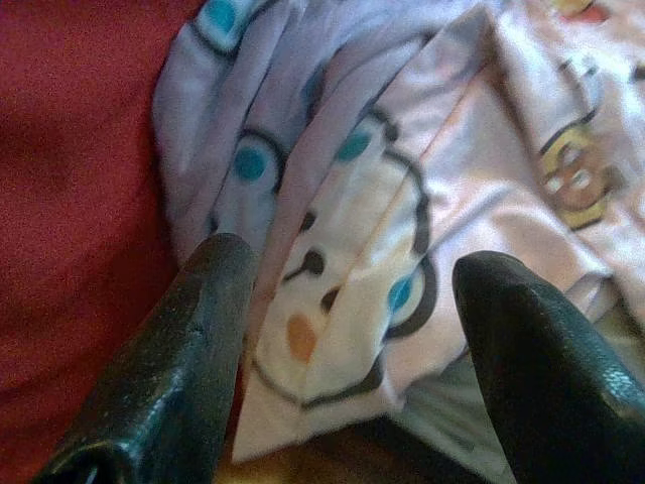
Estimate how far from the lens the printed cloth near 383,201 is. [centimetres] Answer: 25.5
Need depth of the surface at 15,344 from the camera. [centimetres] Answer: 25.6
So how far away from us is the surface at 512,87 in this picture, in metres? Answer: 0.273
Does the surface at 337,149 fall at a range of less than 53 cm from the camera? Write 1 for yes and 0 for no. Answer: 1
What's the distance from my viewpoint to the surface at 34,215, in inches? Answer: 8.6
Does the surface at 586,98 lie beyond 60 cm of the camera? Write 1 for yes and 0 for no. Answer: 0
